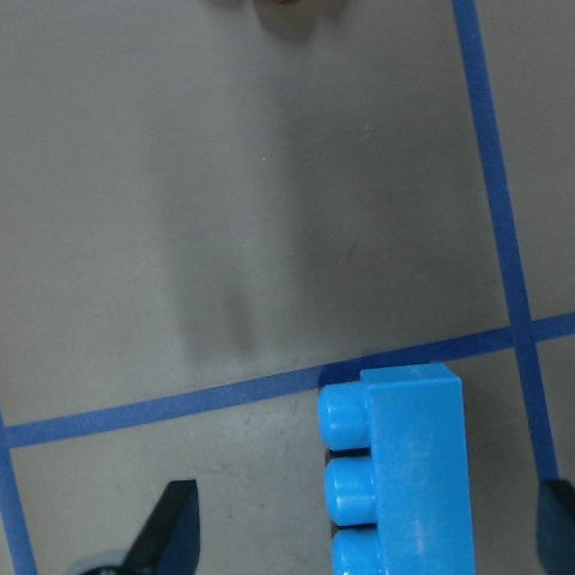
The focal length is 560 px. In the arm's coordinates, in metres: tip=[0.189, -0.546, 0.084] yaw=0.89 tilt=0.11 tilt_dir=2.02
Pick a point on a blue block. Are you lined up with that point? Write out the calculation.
Blue block: at (399, 500)
Going straight down, the gripper lands at: (354, 430)
Offset right in the picture: about 0.017 m
Offset up in the picture: about -0.027 m
Picture right, in the arm's axes = (cos(yaw), sin(yaw)) = (cos(0.89), sin(0.89)) = (0.629, 0.777)
Picture up, in the arm's axes = (-sin(yaw), cos(yaw)) = (-0.777, 0.629)
Move = offset right * picture right + offset up * picture up = 0.017 * (0.629, 0.777) + (-0.027) * (-0.777, 0.629) = (0.032, -0.004) m
New position = tip + move = (0.189, -0.546) + (0.032, -0.004) = (0.221, -0.550) m
Length of the move = sqrt(0.032^2 + (-0.004)^2) = 0.032 m
Lined up (within 0.02 m)? 0.032 >= 0.02, so no
